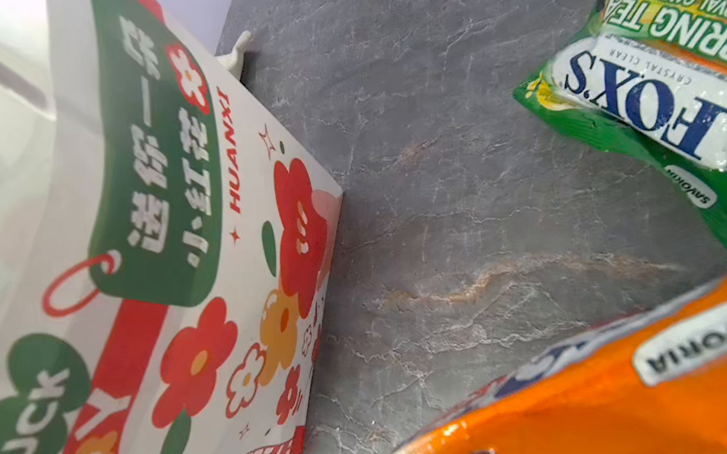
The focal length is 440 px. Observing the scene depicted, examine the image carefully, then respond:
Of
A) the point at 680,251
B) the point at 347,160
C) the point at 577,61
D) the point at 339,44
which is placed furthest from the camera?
the point at 339,44

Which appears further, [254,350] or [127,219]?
[254,350]

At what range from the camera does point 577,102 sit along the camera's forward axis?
226 millimetres

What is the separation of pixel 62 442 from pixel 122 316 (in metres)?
0.042

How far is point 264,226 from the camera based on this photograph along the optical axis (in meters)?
0.244

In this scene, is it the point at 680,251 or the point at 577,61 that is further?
the point at 577,61

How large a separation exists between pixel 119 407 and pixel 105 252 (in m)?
0.057

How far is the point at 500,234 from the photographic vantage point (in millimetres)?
261

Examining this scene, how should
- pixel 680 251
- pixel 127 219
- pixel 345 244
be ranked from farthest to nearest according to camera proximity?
pixel 345 244, pixel 680 251, pixel 127 219

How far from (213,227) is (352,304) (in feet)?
0.494

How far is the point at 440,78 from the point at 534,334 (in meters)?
0.184

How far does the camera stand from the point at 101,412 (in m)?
0.155

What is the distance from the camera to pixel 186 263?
0.598 ft

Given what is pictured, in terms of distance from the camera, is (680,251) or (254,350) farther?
(254,350)

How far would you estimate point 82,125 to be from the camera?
13.7 centimetres

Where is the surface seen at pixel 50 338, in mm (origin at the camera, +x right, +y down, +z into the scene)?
(-95, 32, 134)

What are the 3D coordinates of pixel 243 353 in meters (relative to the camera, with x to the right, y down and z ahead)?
(-0.063, 0.063, 0.230)

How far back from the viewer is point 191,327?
0.617ft

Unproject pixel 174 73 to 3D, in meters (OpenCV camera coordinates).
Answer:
(-0.075, -0.056, 0.182)

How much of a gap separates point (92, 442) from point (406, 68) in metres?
0.306

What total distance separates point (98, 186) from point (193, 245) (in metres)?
0.049

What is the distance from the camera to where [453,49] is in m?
0.329

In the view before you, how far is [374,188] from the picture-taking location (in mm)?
344
